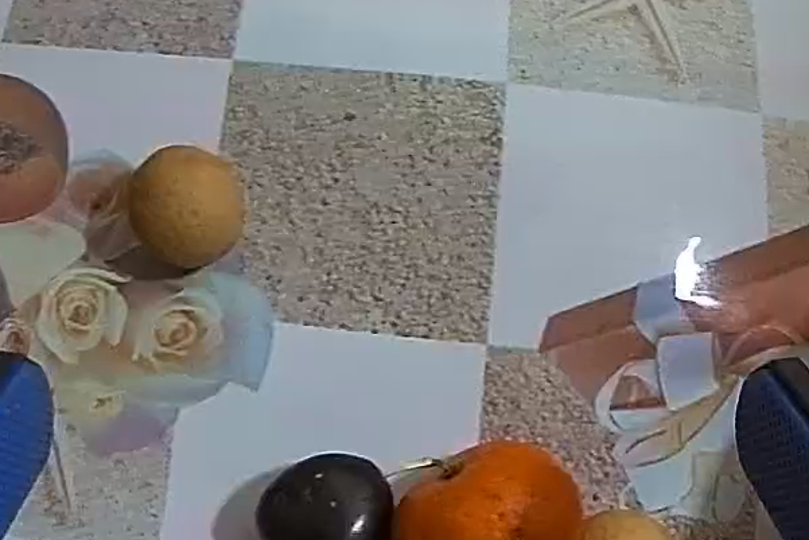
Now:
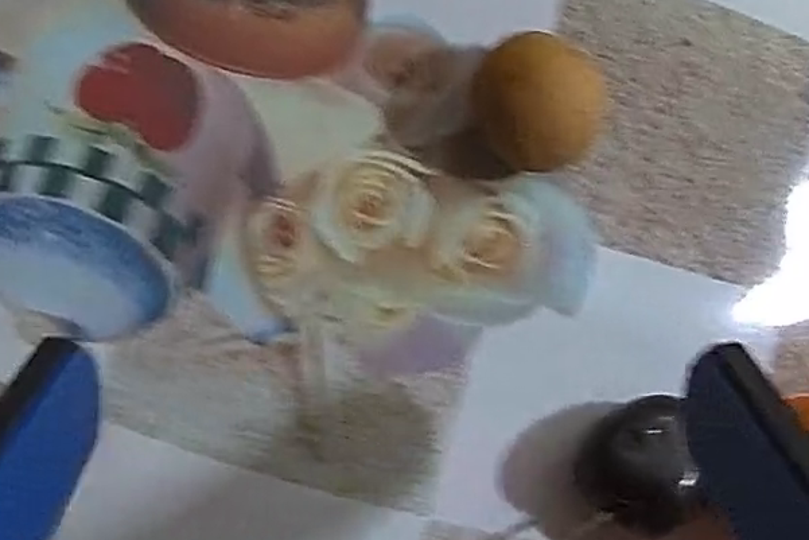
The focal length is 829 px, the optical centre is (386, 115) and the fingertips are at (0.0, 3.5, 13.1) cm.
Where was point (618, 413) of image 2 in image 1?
[285, 473]
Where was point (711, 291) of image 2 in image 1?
[401, 348]
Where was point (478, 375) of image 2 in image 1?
[179, 447]
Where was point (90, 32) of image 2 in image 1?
out of view
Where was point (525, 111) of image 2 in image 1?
[151, 221]
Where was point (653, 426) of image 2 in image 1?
[309, 484]
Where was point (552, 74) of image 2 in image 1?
[167, 185]
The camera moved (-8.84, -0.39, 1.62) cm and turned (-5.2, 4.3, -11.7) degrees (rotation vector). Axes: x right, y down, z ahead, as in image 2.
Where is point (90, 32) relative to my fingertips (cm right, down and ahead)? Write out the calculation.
Same point in image 1: out of view, so can't triangulate
Depth ≈ 16.4 cm
Right of the camera ≈ -6.1 cm
Down from the camera ≈ -1.7 cm
Offset = (right, down, depth) − fingertips = (-6.1, -1.7, 16.4) − (0.0, 3.5, 13.1) = (-6.1, -5.2, 3.3) cm
Between the fingers? no
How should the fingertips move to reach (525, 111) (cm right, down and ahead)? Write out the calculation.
Same point in image 1: (151, 221)
Lens distortion: small
With the camera's turn undone = (151, 221) rotated by (5.2, -4.3, 11.7) degrees = (74, 90)
Shift in x = 74 − 525 = -451 px
Pixels from centre = 74 − 386 = -312 px
Depth = (focal length × move right − pixels from centre × move ahead) ÷ shift = (829 × (-8.84) − (-312) × 1.62) ÷ (-451) = (-7328.36 − (-505.44)) ÷ (-451) = -6822.92 ÷ (-451) = 15.1 cm
Right of the camera = (x − centre x) × depth ÷ focal length = (525 − 386) × 15.1 ÷ 829 = 2.5 cm
Down from the camera = (y − centre y) × depth ÷ focal length = (111 − 115) × 15.1 ÷ 829 = -0.1 cm
Offset = (right, down, depth) − fingertips = (2.5, -0.1, 15.1) − (0.0, 3.5, 13.1) = (2.5, -3.6, 2.0) cm
Between the fingers? no
